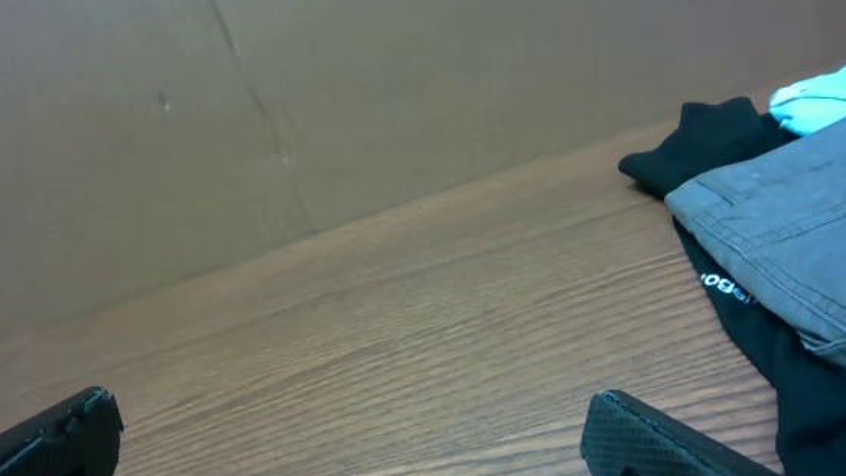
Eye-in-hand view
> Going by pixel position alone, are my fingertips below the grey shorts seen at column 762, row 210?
Yes
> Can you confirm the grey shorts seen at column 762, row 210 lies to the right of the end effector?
Yes
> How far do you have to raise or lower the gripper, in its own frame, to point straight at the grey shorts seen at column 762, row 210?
Down by 0.054 m
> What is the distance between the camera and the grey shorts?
0.335 m
